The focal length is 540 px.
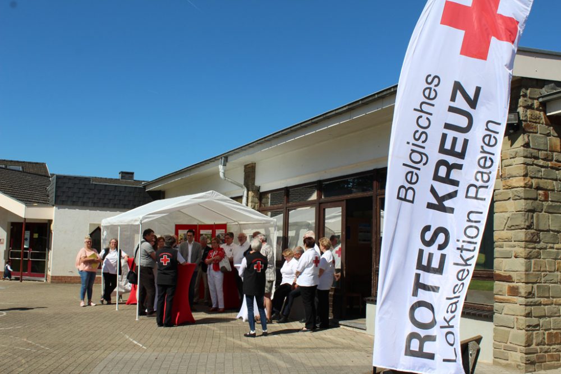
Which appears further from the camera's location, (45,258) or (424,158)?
(45,258)

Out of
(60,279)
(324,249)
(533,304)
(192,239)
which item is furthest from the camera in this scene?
(60,279)

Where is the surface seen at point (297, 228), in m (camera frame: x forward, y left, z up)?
(12.45, -0.39, -0.96)

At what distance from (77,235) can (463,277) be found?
18287 mm

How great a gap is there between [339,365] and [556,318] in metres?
2.80

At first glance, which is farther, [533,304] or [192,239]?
[192,239]

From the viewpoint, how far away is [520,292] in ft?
21.7

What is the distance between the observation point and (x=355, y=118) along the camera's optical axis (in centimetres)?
919

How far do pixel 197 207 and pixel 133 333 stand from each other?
5203 mm

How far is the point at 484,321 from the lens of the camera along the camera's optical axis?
7.05 metres

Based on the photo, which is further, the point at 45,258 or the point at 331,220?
the point at 45,258

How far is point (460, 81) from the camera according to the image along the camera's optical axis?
3.69m

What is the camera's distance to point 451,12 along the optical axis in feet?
12.4

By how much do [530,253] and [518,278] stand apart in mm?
351

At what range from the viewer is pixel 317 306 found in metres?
9.88

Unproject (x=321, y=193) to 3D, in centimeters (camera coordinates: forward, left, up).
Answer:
(1160, -87, -14)

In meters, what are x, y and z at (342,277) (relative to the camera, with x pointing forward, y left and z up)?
(10.76, -1.23, -1.81)

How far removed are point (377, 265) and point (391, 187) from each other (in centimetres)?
624

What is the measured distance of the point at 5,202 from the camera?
20016 millimetres

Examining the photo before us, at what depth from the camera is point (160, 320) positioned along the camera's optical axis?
979 centimetres

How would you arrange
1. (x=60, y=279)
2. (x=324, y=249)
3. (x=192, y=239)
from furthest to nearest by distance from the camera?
1. (x=60, y=279)
2. (x=192, y=239)
3. (x=324, y=249)

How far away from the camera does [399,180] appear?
3.64m

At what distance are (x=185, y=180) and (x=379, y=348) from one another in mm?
16037
